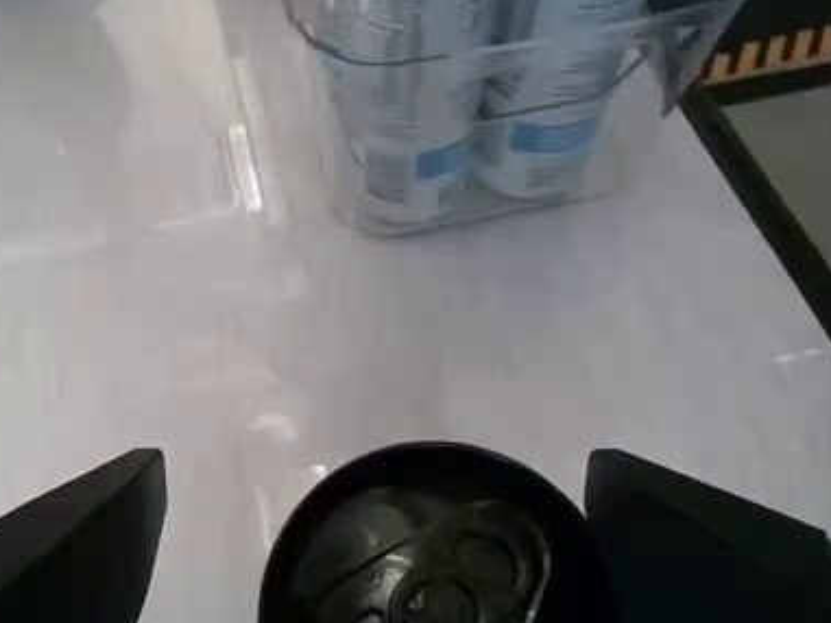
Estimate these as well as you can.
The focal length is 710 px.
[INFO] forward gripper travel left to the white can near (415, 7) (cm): 16
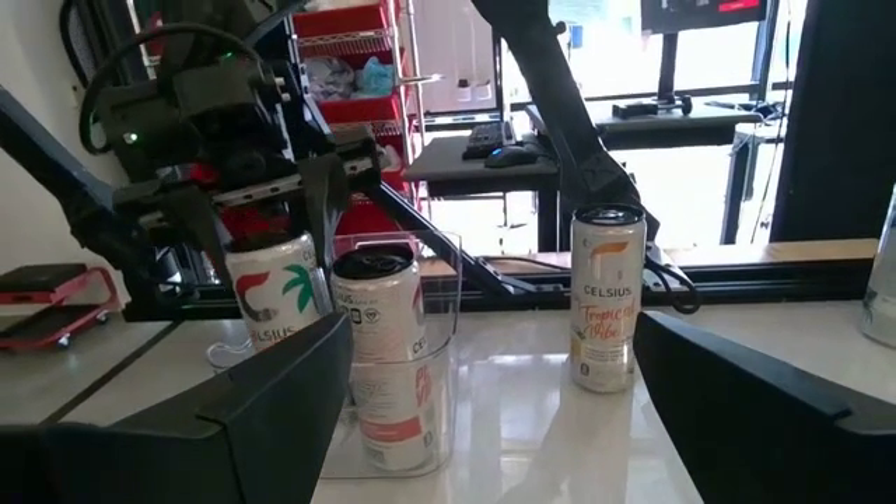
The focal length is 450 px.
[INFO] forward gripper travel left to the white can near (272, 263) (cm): 15
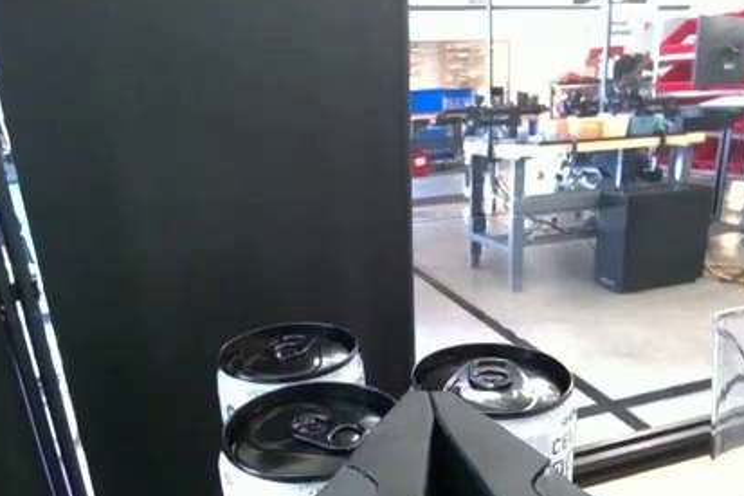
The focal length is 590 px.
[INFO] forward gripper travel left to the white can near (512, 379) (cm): 8
